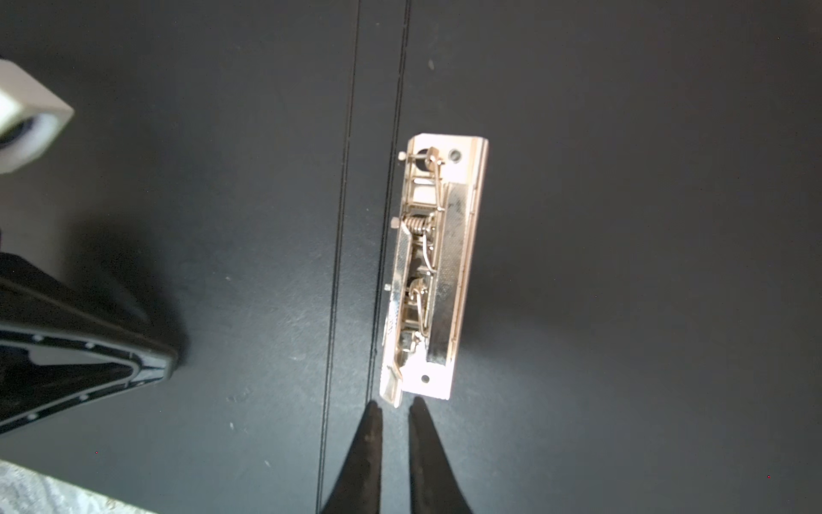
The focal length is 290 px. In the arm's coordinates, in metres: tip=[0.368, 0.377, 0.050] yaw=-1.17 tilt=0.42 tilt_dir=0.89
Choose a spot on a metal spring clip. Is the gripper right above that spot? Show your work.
Metal spring clip: pixel (433, 267)
Going straight down, the gripper lands at: (405, 363)
Error right in the image: about 0.012 m
Error up in the image: about 0.039 m
Image right, in the arm's axes = (cos(yaw), sin(yaw)) = (cos(-1.17), sin(-1.17)) = (0.390, -0.921)
Image up, in the arm's axes = (-sin(yaw), cos(yaw)) = (0.921, 0.390)
Move = error right * image right + error up * image up = 0.012 * (0.390, -0.921) + 0.039 * (0.921, 0.390) = (0.041, 0.004) m
Goal = tip + move = (0.368, 0.377) + (0.041, 0.004) = (0.409, 0.381) m
Length of the move = sqrt(0.041^2 + 0.004^2) = 0.041 m
Lined up (within 0.02 m)? 0.041 >= 0.02, so no
